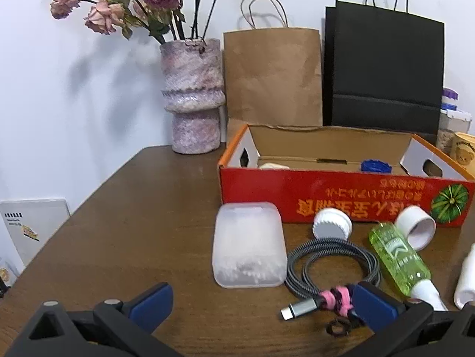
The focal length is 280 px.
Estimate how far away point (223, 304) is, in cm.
22.7
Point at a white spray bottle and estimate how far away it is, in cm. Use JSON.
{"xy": [471, 276], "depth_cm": 20.4}
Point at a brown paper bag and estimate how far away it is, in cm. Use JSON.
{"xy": [272, 74], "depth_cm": 53.2}
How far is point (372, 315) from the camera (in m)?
0.113
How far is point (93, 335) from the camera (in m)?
0.080
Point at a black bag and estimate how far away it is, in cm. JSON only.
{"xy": [385, 71], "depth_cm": 47.7}
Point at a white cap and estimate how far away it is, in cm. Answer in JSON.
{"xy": [331, 223], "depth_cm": 27.7}
